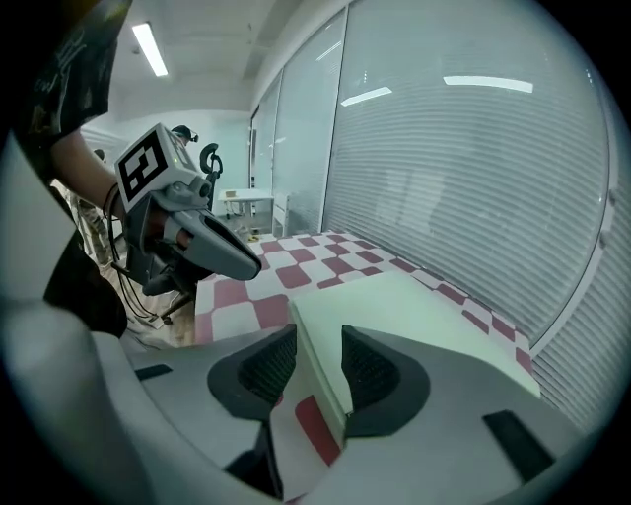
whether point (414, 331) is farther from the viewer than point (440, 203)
No
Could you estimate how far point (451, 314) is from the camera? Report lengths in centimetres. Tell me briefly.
The range from the camera to point (451, 314) is 17.9 cm.
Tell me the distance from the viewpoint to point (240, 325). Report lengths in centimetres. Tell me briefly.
The camera is separated from point (240, 325) by 20.7 cm.
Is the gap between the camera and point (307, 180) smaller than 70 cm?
No
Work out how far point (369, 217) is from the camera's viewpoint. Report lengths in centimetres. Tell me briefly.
In camera coordinates, point (369, 217) has a depth of 63.8 cm.
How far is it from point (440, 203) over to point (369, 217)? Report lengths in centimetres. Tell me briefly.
Point (369, 217) lies at a distance from point (440, 203) of about 29.9 cm.
